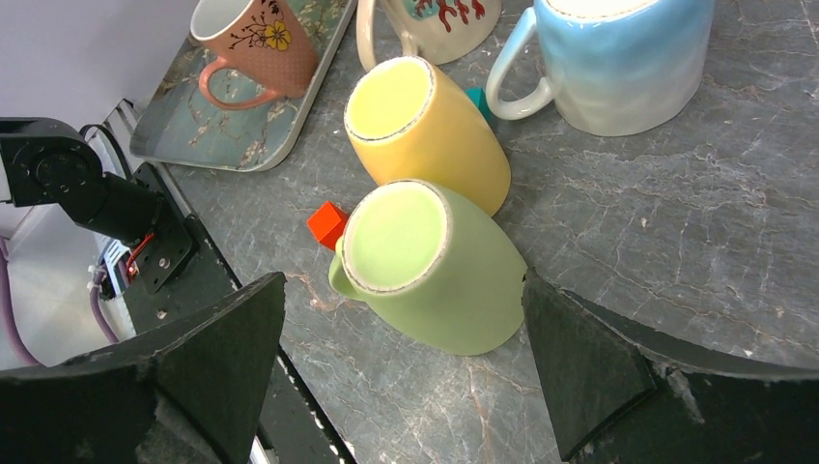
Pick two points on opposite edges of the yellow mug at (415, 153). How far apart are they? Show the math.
Physical span ≈ 7.2 cm
Opposite edges: (375, 182), (477, 109)
Span in pixels = √((477 − 375)² + (182 − 109)²) = 125 px
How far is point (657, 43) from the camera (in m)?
0.199
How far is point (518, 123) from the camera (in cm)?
30.1
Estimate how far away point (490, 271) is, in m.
0.201
